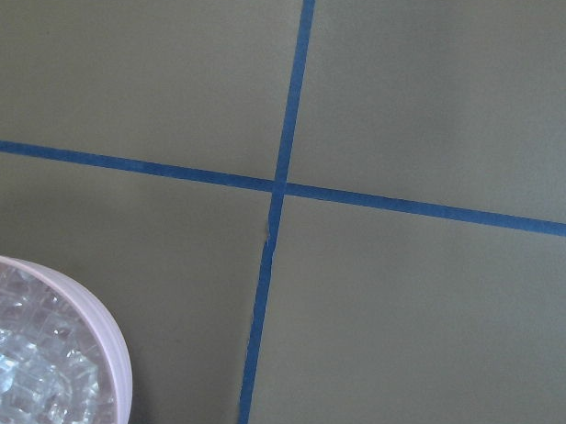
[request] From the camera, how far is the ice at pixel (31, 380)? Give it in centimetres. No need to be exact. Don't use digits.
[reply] Twenty-nine centimetres.
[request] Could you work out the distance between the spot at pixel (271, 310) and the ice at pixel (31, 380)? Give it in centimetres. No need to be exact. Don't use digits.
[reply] Eighteen centimetres.
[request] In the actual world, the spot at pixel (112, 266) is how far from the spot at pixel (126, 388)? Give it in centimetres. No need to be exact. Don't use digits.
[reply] Eleven centimetres.
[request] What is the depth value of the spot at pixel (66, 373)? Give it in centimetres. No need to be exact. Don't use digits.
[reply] Twenty-nine centimetres.
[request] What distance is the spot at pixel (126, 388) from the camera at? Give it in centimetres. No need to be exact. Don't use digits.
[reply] Twenty-eight centimetres.
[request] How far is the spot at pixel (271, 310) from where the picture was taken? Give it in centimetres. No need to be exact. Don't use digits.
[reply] Thirty-five centimetres.
